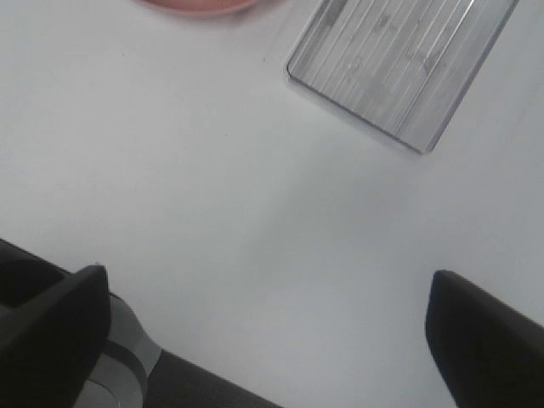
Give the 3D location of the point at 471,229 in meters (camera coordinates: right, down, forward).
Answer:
(0.183, 0.038, 0.395)

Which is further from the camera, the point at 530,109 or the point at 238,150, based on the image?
the point at 530,109

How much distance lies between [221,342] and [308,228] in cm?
12.7

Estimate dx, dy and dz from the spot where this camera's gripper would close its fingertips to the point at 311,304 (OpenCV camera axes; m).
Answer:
(0.035, 0.073, 0.262)

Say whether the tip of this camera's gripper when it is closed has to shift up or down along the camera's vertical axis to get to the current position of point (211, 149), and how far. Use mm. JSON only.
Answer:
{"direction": "up", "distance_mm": 65}

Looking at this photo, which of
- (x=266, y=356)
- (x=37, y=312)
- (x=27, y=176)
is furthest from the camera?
(x=266, y=356)

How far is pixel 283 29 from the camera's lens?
36.4cm

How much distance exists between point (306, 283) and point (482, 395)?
28.8 centimetres

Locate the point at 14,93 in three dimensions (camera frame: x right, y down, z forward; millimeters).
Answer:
(-207, -77, 345)

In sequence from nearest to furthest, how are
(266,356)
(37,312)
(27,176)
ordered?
1. (37,312)
2. (27,176)
3. (266,356)

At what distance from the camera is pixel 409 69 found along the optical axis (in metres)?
0.38

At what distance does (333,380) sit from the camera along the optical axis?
0.39m

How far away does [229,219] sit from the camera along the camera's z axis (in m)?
0.37

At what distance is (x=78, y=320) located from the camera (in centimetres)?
10.1

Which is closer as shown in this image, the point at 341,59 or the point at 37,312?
the point at 37,312

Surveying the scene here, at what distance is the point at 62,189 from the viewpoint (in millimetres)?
353

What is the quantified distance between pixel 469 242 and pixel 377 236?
0.09m

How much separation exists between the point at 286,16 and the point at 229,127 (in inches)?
4.20

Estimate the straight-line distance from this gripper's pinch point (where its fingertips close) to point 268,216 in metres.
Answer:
0.25

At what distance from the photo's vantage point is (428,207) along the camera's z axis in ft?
1.27

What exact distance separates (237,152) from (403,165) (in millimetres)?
149

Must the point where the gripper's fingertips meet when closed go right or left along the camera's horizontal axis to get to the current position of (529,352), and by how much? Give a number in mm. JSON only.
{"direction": "right", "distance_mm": 48}

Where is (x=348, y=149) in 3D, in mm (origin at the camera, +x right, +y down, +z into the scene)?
(68, -35, 377)

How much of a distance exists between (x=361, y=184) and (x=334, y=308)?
0.377 ft

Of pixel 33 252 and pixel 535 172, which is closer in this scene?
pixel 33 252

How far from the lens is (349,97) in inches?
14.71

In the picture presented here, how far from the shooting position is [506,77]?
38.8 cm
